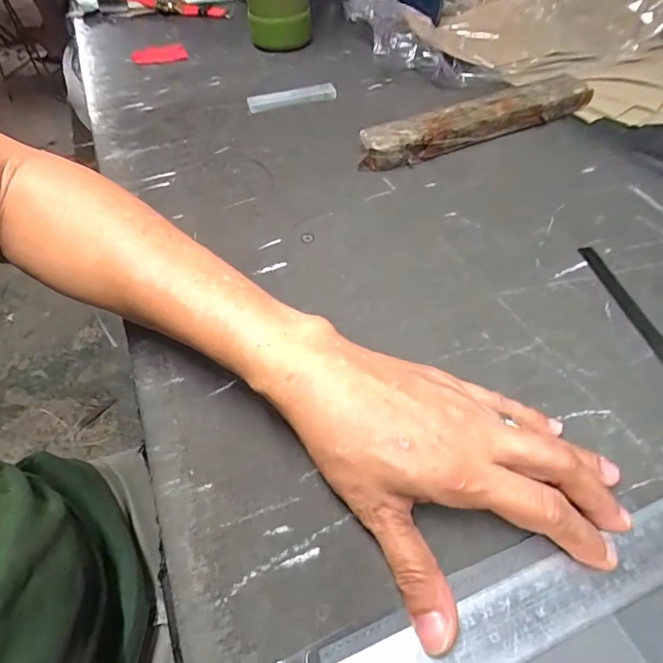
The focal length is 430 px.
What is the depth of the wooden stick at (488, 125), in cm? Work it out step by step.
Edge pixels: (363, 153), (591, 89)
True size ≈ 25.2 cm
Apparent size = √((591 − 363)² + (153 − 89)²) = 237 px
Depth = focal length × true size ÷ apparent size = 430 × 25.2 ÷ 237 = 45.7 cm
